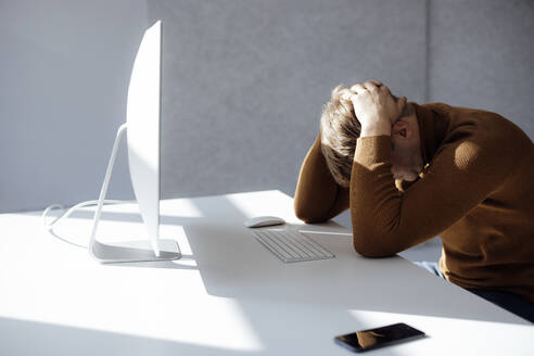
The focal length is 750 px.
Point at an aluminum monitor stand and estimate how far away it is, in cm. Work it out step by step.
Pixel: (126, 245)
Edge pixels: (117, 130), (138, 261)
Apparent span = √((138 − 117)² + (261 − 130)²) = 133 px
Actual span ≈ 30.2 cm
Distance = focal length × actual span / apparent span = 750 × 30.2 / 133 = 170.3 cm
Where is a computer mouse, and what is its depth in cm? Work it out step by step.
Pixel: (264, 221)
Edge pixels: (243, 223), (283, 219)
Apparent span = √((283 − 243)² + (223 − 219)²) = 40 px
Actual span ≈ 10.4 cm
Distance = focal length × actual span / apparent span = 750 × 10.4 / 40 = 195.0 cm
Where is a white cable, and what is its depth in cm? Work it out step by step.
Pixel: (66, 215)
Edge pixels: (43, 226), (124, 201)
Apparent span = √((124 − 43)² + (226 − 201)²) = 85 px
Actual span ≈ 21.6 cm
Distance = focal length × actual span / apparent span = 750 × 21.6 / 85 = 190.6 cm
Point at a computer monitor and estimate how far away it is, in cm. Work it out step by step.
Pixel: (141, 160)
Edge pixels: (132, 259), (152, 25)
Apparent span = √((152 − 132)² + (259 − 25)²) = 235 px
Actual span ≈ 48.5 cm
Distance = focal length × actual span / apparent span = 750 × 48.5 / 235 = 154.8 cm
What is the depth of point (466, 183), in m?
1.571
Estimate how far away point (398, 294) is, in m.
1.456
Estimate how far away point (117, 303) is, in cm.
146.4
